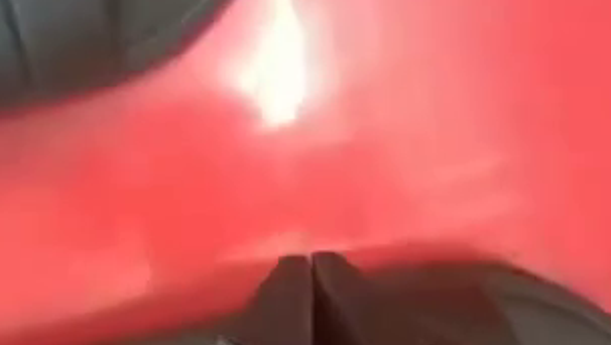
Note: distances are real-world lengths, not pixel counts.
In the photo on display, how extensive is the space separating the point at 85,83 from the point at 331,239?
84 mm

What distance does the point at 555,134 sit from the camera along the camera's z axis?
0.666 feet

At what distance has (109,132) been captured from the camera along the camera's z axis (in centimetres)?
18.7

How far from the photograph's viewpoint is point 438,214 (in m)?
0.202

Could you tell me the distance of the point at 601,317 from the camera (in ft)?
0.650

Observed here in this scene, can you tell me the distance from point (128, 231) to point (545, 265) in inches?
4.98

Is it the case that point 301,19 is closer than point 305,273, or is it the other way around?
point 305,273

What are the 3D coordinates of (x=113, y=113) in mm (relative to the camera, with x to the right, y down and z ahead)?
(-56, -17, 186)

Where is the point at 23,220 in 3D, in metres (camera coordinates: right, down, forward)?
(-0.082, 0.014, 0.185)

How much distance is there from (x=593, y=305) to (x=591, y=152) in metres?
0.046

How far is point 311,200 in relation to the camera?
19.7 centimetres

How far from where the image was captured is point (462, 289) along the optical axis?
0.633 feet

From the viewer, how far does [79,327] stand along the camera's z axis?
191 millimetres

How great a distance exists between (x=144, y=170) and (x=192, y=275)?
3.5 cm

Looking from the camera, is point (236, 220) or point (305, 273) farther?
point (236, 220)

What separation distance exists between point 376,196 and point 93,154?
84 millimetres

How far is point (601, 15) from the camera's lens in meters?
0.200

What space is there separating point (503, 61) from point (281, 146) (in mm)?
70

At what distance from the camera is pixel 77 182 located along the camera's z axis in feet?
0.612

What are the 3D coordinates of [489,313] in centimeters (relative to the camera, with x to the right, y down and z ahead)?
(5.0, 3.9, 18.7)
